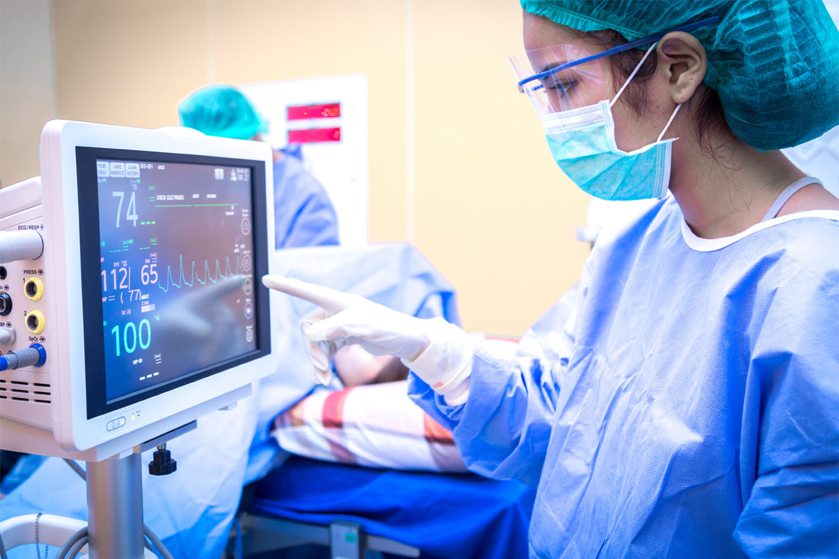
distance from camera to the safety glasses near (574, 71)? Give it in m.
0.617 m

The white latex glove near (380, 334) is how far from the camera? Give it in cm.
68.3 cm

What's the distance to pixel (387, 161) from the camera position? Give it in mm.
1890 mm

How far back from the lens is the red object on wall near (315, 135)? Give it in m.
1.984 m

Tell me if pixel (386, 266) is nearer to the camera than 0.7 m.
Nope

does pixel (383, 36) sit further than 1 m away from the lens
Yep

